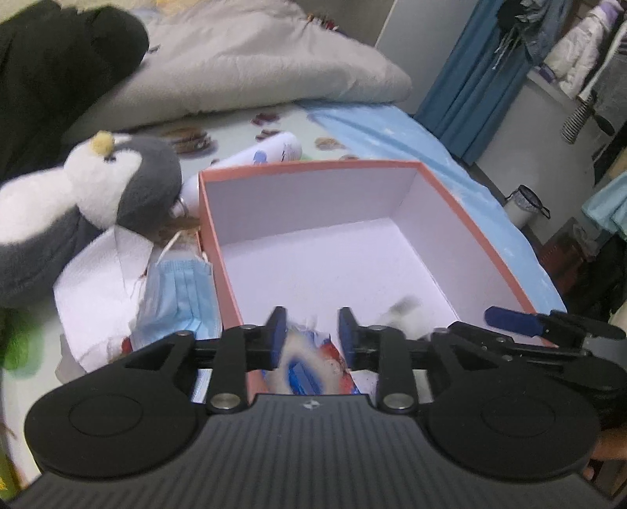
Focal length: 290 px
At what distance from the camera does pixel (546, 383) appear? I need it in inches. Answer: 2.1 in
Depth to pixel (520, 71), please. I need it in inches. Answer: 52.3 in
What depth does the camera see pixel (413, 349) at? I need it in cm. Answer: 9.4 cm
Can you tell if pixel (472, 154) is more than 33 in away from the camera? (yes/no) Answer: yes
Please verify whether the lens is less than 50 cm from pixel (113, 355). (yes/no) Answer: yes
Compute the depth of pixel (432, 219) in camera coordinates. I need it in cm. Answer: 39.6 cm
